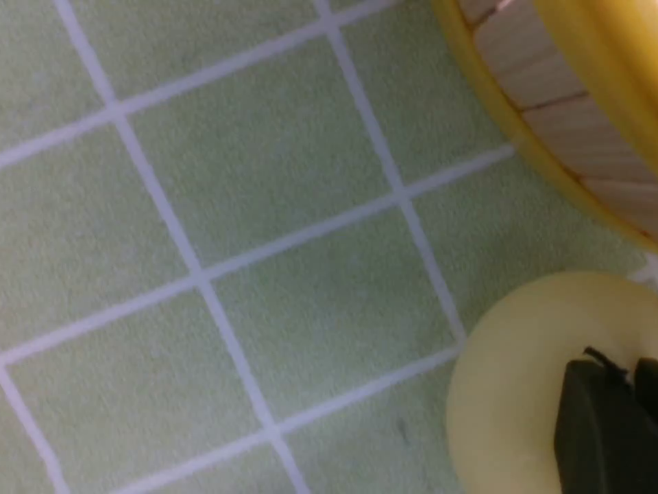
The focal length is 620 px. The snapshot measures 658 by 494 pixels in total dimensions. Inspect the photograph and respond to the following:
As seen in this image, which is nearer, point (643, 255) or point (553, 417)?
point (553, 417)

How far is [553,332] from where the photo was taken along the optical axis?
116 mm

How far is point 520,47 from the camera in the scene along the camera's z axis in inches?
4.06

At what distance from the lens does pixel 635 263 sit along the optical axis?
0.14 metres

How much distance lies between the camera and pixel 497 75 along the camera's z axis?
0.390 ft

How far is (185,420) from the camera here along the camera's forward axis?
0.466 ft

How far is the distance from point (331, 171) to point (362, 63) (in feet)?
0.08

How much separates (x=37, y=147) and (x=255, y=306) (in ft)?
0.18

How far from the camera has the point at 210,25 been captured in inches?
5.13

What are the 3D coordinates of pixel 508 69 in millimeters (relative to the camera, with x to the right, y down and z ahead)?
(33, -33, 113)

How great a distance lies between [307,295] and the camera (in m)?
0.14

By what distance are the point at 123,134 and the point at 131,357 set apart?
48 millimetres

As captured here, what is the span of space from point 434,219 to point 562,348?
39 mm

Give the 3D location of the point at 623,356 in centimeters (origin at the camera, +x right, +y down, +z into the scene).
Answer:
(5.4, 2.0, 11.1)

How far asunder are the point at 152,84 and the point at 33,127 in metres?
0.03

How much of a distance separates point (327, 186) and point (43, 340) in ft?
0.23

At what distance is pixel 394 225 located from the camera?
137 millimetres

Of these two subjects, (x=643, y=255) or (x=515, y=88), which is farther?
(x=643, y=255)

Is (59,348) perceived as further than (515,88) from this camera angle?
Yes

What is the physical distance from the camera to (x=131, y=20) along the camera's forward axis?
0.427 feet

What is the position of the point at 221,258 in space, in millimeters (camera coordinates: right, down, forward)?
(-23, 2, 137)
